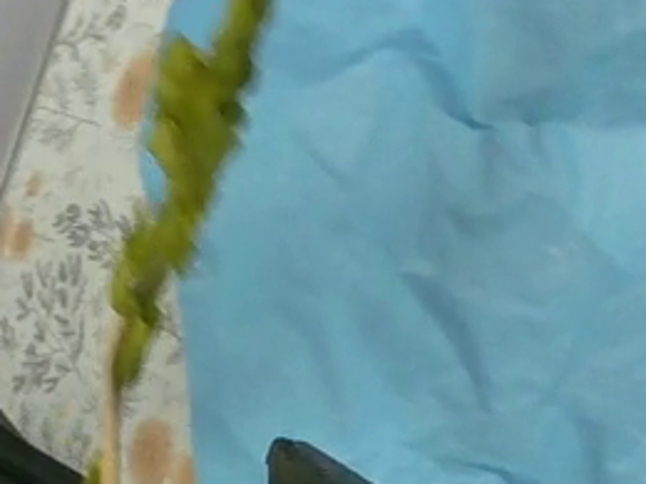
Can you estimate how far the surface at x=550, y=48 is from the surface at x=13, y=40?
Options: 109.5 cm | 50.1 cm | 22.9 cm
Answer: 50.1 cm
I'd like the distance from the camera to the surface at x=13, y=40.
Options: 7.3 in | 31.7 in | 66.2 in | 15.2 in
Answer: 31.7 in
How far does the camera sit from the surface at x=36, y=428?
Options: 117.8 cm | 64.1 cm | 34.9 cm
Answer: 64.1 cm
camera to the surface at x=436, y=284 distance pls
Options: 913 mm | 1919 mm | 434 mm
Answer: 434 mm
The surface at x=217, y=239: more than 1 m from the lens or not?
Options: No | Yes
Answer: No
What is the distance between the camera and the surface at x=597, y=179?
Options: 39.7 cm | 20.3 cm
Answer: 39.7 cm
